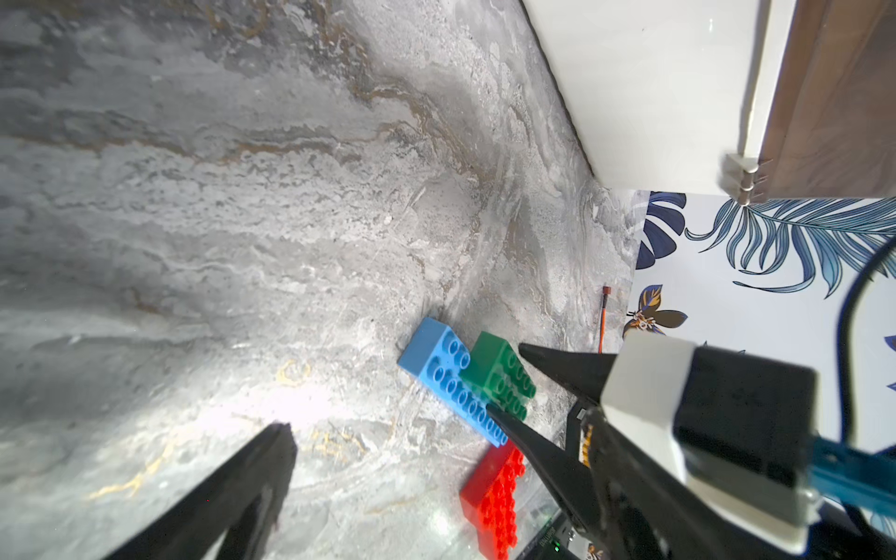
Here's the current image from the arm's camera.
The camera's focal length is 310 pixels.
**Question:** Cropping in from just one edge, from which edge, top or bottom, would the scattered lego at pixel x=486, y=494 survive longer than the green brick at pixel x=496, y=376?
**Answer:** top

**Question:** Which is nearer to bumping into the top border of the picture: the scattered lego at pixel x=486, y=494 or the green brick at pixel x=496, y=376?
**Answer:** the green brick

